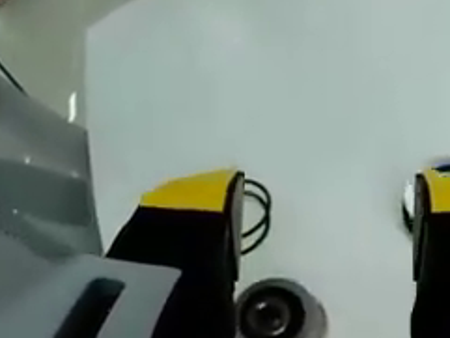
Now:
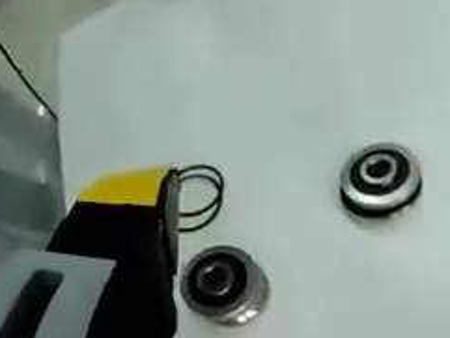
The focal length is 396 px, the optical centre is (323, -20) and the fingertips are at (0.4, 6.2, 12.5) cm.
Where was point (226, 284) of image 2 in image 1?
[282, 323]
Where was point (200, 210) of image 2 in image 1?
[249, 230]
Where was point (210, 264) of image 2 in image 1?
[262, 299]
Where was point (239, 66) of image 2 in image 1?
[278, 62]
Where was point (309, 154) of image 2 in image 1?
[362, 165]
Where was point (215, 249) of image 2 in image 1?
[268, 282]
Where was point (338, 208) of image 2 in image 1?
[401, 229]
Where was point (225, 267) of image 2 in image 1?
[279, 304]
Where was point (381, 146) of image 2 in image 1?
[443, 160]
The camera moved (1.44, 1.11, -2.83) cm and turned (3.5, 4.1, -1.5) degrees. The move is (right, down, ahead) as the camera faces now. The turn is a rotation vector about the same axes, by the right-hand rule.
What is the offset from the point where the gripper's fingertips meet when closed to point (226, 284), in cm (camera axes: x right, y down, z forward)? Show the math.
Match in image 1: (282, 323)
Lens distortion: too large to triangulate
Depth by eye ≈ 13.7 cm
Right of the camera ≈ -4.4 cm
Down from the camera ≈ 13.9 cm
From the fingertips = (right, down, depth) - fingertips = (-4.4, 13.9, 13.7) - (0.4, 6.2, 12.5) = (-4.8, 7.7, 1.2) cm
Would the fingertips close on that exact spot? no
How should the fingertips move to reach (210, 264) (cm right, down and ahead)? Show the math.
Match in image 1: (262, 299)
Lens distortion: too large to triangulate
Depth by eye ≈ 14.8 cm
Right of the camera ≈ -5.4 cm
Down from the camera ≈ 13.6 cm
From the fingertips = (right, down, depth) - fingertips = (-5.4, 13.6, 14.8) - (0.4, 6.2, 12.5) = (-5.8, 7.4, 2.3) cm
Would the fingertips close on that exact spot? no
